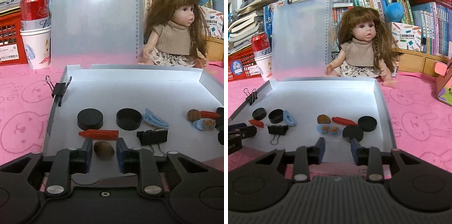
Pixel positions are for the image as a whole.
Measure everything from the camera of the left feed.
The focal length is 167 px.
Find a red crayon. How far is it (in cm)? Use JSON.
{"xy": [99, 134], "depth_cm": 19.0}
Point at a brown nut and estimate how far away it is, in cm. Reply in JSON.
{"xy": [104, 150], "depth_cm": 17.1}
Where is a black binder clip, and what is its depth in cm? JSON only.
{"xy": [152, 137], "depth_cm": 18.5}
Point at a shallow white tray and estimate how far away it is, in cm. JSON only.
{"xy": [128, 94], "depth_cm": 27.6}
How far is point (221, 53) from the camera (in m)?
0.466
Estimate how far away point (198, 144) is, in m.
0.188
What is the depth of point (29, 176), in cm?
6.6
